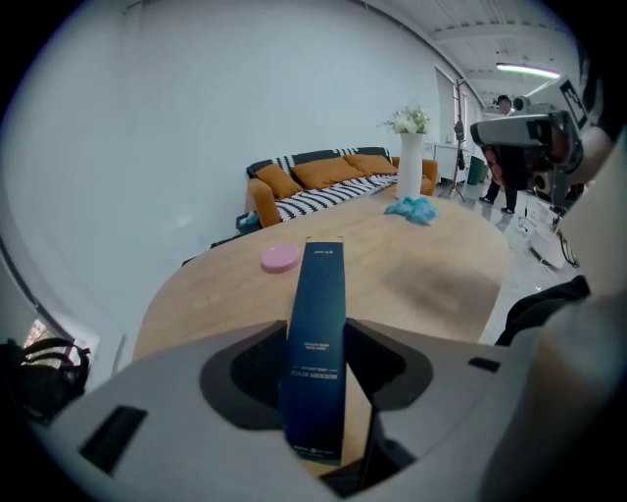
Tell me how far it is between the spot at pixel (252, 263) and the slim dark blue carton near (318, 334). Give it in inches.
10.9 inches
